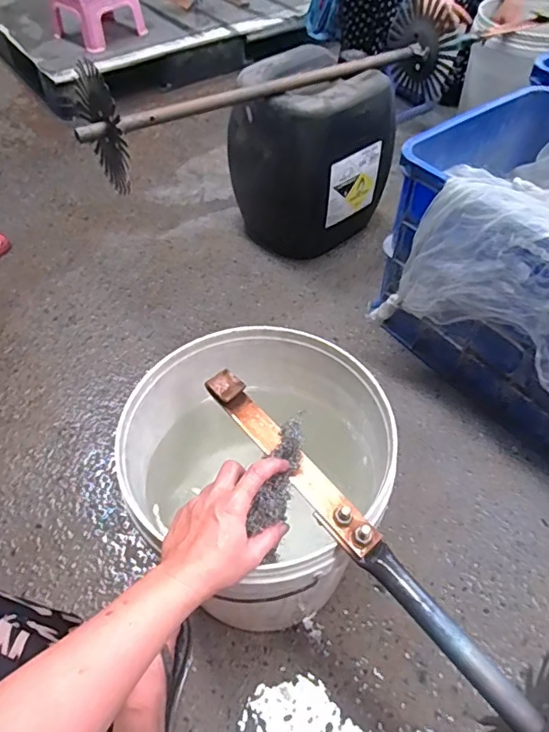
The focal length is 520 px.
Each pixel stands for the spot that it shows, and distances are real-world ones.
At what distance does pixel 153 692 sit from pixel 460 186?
820 mm

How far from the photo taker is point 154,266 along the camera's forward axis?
129.1cm

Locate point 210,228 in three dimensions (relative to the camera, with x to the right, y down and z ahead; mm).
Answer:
(-171, -363, 1384)

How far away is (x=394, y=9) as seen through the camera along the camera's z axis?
4.269 ft

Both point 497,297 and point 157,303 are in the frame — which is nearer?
point 497,297

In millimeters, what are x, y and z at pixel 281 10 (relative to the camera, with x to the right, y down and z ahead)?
(27, -1420, 2089)

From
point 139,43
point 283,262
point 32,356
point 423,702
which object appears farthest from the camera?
point 139,43

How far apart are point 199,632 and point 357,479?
1.058 ft

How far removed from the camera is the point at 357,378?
2.071ft

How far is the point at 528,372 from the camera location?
2.896 feet

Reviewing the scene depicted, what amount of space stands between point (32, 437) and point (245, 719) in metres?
0.60

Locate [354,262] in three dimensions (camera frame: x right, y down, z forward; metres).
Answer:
(0.196, -0.255, 1.290)

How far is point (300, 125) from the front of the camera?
1.00m

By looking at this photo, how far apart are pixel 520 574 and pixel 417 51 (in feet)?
3.60

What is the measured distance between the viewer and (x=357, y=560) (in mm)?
479

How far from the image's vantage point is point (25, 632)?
1.342 ft

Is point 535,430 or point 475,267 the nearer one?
point 475,267

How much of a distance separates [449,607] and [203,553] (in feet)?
1.70

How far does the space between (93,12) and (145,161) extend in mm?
670

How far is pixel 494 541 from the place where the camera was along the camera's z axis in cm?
84.6

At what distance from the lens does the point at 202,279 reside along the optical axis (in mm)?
1250

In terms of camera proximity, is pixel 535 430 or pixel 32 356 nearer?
pixel 535 430

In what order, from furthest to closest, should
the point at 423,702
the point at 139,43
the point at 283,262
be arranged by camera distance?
1. the point at 139,43
2. the point at 283,262
3. the point at 423,702
